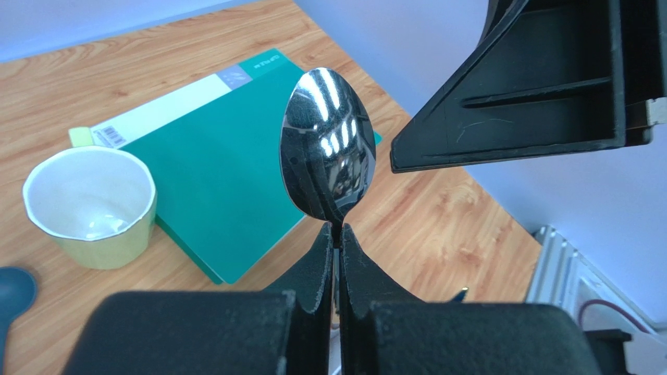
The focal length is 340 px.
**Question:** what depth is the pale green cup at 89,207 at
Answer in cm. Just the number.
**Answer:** 32.2

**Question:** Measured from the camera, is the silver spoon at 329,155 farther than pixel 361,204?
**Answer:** No

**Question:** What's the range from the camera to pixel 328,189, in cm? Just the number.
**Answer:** 12.2

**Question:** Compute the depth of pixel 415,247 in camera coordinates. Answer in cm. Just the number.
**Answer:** 50.8

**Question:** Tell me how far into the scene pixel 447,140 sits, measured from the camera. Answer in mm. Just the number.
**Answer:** 140

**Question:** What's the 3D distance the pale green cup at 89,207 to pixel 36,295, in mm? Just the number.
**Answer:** 86

